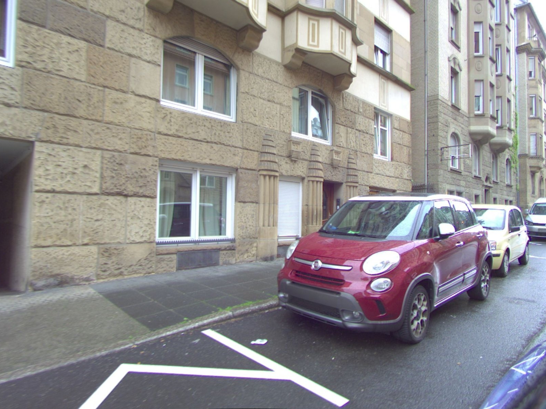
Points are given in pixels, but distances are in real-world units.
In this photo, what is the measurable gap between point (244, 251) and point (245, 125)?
114 inches

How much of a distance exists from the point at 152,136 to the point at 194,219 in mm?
1932

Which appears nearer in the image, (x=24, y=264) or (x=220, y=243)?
(x=24, y=264)

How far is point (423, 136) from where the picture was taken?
17162mm

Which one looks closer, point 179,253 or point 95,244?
point 95,244

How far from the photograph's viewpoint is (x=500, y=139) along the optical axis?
73.3 feet

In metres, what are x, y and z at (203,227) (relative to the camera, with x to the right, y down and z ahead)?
(-1.66, 0.53, 8.01)

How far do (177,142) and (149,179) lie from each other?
0.94 m

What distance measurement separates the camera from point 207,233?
8.02 metres

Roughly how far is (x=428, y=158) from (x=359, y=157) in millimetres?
7089

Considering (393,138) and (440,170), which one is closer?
(393,138)

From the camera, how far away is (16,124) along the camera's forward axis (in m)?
4.89

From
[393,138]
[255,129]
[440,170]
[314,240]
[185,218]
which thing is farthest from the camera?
[440,170]

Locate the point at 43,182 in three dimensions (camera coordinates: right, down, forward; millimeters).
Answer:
(-3632, -335, 5112)

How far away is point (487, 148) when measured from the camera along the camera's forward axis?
2183cm

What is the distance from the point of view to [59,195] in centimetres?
530

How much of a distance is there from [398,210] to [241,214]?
340cm

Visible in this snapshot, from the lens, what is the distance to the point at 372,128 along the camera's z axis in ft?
40.1

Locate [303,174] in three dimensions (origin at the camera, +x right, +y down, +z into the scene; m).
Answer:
(0.85, -0.81, 9.56)

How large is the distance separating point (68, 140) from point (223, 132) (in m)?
3.21

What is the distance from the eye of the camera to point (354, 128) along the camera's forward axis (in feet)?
37.3

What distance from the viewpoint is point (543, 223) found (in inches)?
575

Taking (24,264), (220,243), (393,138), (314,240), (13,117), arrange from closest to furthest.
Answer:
(314,240), (13,117), (24,264), (220,243), (393,138)
